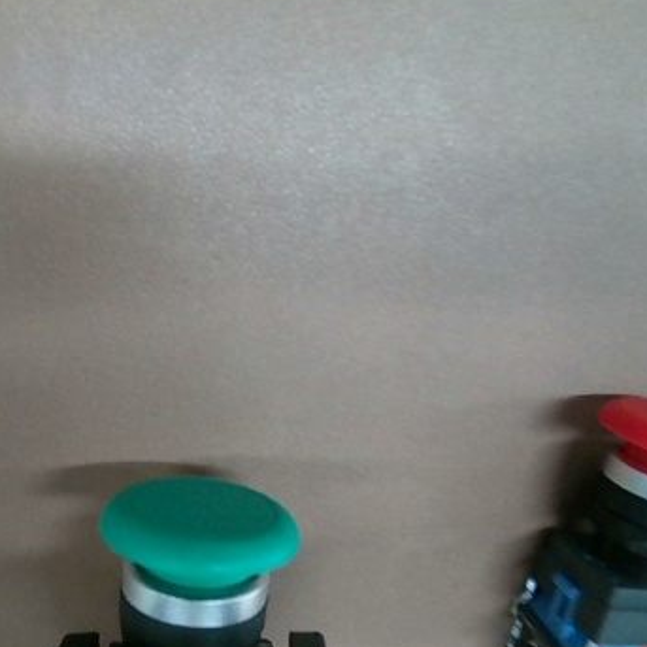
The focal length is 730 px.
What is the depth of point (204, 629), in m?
0.13
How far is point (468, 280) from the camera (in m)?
0.16
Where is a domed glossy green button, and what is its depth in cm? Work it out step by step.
Location: (204, 534)
Edges: (109, 506), (292, 559)
Apparent span = sqrt((292 - 109)^2 + (559 - 506)^2) = 191 px
Real span ≈ 3.5 cm
Depth = focal length * real span / apparent span = 730 * 3.5 / 191 = 13.4 cm
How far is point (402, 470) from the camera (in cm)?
17.4
